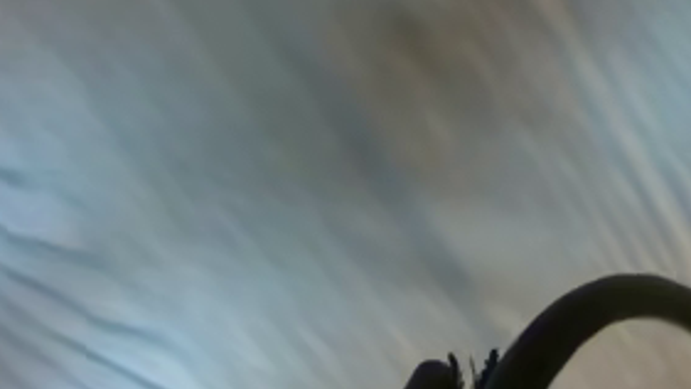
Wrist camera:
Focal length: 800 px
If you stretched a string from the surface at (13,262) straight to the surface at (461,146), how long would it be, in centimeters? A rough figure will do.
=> 14 cm
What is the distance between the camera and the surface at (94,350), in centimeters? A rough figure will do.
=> 27 cm
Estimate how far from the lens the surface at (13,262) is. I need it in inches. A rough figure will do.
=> 10 in
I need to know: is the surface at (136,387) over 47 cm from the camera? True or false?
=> False
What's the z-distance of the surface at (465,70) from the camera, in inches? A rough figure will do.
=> 9 in
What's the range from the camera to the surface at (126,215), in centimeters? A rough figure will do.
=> 25 cm
